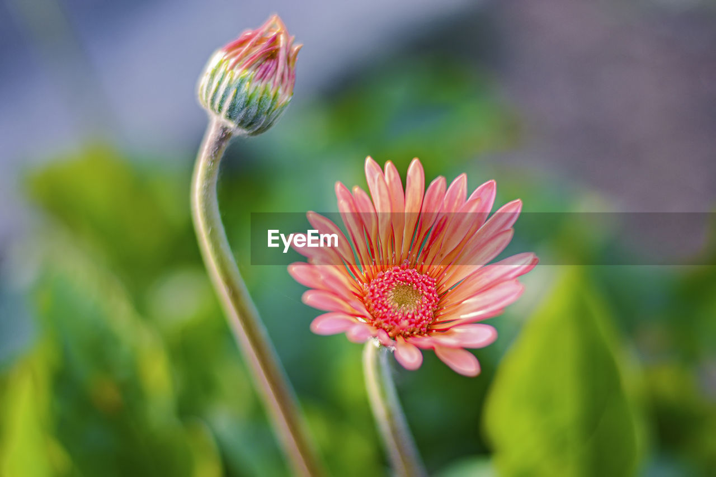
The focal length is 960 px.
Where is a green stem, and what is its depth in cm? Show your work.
Position in the image: (390, 413)
Endpoints: (367, 343), (410, 476)
Span in the image = sqrt((410 - 367)^2 + (476 - 343)^2) = 140 px
Actual span ≈ 5.0 cm
Depth = focal length * actual span / span in the image = 960 * 5.0 / 140 = 34.3 cm
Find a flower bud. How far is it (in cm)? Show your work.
Position in the image: (251, 78)
Endpoints: (224, 119), (284, 27)
Span in the image = sqrt((284 - 224)^2 + (119 - 27)^2) = 110 px
Actual span ≈ 3.5 cm
Depth = focal length * actual span / span in the image = 960 * 3.5 / 110 = 30.5 cm
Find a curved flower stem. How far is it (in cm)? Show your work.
Position in the image: (245, 307)
Endpoints: (211, 121), (300, 473)
Span in the image = sqrt((300 - 211)^2 + (473 - 121)^2) = 363 px
Actual span ≈ 12.8 cm
Depth = focal length * actual span / span in the image = 960 * 12.8 / 363 = 33.9 cm
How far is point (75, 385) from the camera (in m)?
0.500
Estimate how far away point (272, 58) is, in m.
0.306
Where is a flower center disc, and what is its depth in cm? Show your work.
Position in the image: (401, 301)
Endpoints: (367, 290), (433, 311)
Span in the image = sqrt((433 - 367)^2 + (311 - 290)^2) = 69 px
Actual span ≈ 2.1 cm
Depth = focal length * actual span / span in the image = 960 * 2.1 / 69 = 29.2 cm
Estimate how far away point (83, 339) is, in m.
0.506
